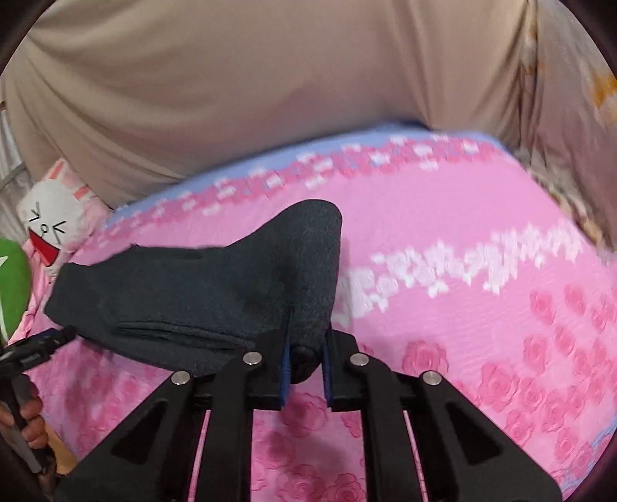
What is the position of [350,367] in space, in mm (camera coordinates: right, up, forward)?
(15, -40, 75)

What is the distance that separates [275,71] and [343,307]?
1.326ft

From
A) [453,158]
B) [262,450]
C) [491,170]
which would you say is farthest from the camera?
[453,158]

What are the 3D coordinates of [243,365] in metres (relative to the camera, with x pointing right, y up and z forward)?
(-0.023, -0.040, 0.075)

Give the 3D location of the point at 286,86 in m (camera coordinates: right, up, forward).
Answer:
(-0.039, 0.308, 0.362)

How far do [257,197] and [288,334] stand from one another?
32.8 cm

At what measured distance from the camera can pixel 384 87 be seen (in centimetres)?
37.7

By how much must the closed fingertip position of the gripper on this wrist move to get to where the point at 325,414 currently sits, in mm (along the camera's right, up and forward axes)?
(12, -81, 14)

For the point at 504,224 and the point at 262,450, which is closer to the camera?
the point at 262,450

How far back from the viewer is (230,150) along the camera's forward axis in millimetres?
496

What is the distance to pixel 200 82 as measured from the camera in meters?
0.33

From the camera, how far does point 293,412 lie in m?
0.15

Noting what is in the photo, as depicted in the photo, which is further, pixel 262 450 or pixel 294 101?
pixel 294 101

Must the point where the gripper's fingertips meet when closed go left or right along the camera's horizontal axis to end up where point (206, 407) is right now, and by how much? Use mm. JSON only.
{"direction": "left", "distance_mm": 35}

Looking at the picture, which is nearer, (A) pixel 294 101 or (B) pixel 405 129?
(A) pixel 294 101

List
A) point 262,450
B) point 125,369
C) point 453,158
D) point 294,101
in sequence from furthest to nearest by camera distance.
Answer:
point 294,101 → point 453,158 → point 125,369 → point 262,450

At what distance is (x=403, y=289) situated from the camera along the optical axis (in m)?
0.20

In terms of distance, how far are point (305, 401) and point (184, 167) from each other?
0.60 m

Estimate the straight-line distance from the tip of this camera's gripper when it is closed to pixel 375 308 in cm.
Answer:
8.9

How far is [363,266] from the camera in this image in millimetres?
232

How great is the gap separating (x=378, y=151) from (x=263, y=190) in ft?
0.73

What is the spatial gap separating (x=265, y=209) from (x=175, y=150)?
335 millimetres

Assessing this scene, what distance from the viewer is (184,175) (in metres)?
0.56

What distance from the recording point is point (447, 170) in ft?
1.05

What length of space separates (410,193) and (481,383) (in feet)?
0.83

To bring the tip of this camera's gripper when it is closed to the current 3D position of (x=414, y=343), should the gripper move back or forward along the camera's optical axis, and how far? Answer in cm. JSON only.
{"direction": "forward", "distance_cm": 3.5}

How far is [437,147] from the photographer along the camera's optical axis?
373mm
